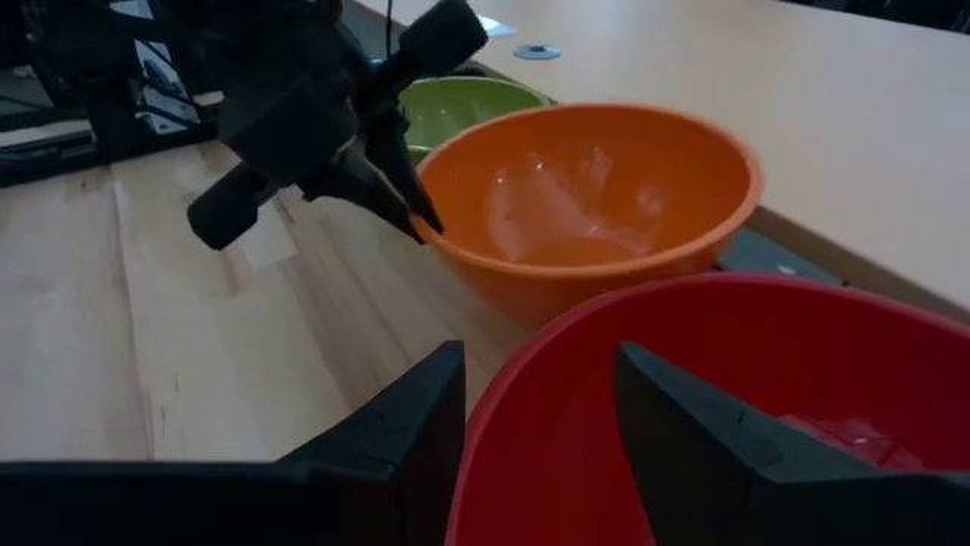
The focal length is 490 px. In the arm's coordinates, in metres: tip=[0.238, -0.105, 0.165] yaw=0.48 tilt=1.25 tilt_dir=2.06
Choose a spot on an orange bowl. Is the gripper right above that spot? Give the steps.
Orange bowl: at (608, 191)
Spot straight below the gripper: below the picture
Gap right in the picture: about 0.084 m
Gap up in the picture: about 0.283 m
Picture right, in the arm's axes = (cos(yaw), sin(yaw)) = (cos(0.48), sin(0.48)) = (0.887, 0.462)
Picture up, in the arm's axes = (-sin(yaw), cos(yaw)) = (-0.462, 0.887)
Move = gap right * picture right + gap up * picture up = 0.084 * (0.887, 0.462) + 0.283 * (-0.462, 0.887) = (-0.056, 0.290) m
Goal = tip + move = (0.238, -0.105) + (-0.056, 0.290) = (0.182, 0.185) m
Distance to move = sqrt((-0.056)^2 + 0.290^2) = 0.295 m
Lined up (within 0.02 m)? 0.295 >= 0.02, so no
